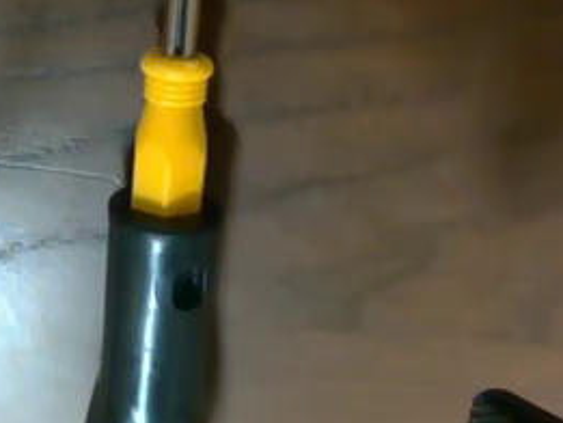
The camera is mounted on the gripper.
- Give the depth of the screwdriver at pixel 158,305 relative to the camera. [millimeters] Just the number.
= 108
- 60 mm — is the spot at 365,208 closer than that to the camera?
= no
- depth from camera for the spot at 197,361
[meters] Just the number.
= 0.117
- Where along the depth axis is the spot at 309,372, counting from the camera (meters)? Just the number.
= 0.140
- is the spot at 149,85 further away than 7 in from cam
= no
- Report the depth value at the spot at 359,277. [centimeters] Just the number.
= 13.1
